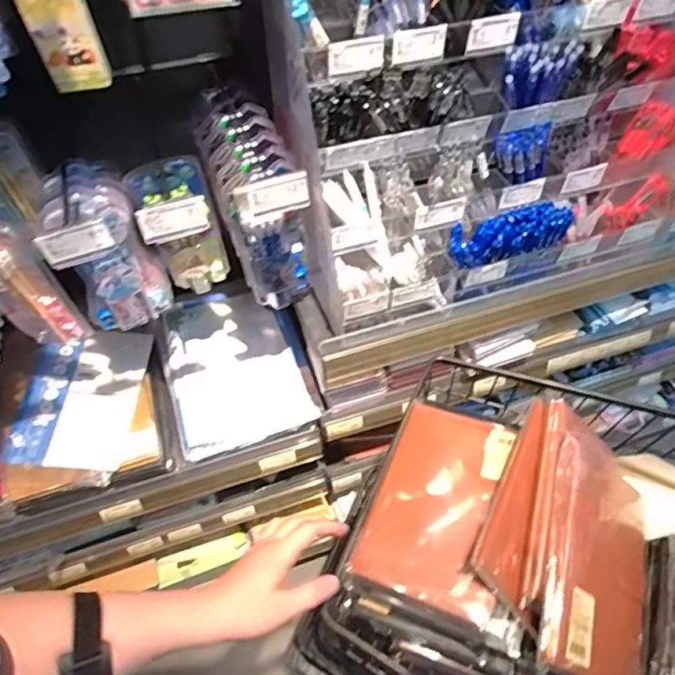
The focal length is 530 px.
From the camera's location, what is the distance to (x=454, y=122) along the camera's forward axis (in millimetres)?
674

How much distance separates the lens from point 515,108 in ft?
2.27

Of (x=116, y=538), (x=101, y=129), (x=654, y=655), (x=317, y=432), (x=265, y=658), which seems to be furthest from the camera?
(x=265, y=658)

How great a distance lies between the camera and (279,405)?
948 mm

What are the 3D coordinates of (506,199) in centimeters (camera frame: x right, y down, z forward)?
(23.8, -19.5, 74.5)

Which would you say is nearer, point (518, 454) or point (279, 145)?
point (518, 454)

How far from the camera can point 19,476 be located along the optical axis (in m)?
0.86

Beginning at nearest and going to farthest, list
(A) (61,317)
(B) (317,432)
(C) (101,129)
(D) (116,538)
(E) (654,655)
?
(E) (654,655)
(A) (61,317)
(C) (101,129)
(B) (317,432)
(D) (116,538)

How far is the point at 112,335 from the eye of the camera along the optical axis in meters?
0.98

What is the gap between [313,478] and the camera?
3.763 ft

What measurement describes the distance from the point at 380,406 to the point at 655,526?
0.46 metres

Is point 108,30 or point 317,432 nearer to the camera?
point 108,30

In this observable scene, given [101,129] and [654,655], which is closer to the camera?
[654,655]

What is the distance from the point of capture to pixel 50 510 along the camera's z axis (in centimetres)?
88.6

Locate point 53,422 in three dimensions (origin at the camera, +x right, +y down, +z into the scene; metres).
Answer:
(-0.482, 0.144, 0.897)

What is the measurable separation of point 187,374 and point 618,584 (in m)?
0.72

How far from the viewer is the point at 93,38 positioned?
0.48m

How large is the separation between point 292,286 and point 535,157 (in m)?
0.38

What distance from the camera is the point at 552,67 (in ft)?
2.16

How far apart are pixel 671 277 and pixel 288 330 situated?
732 millimetres

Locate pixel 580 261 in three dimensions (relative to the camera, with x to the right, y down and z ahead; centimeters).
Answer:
(38.9, -12.2, 84.6)

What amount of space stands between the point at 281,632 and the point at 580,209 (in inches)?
47.29

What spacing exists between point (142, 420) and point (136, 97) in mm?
517
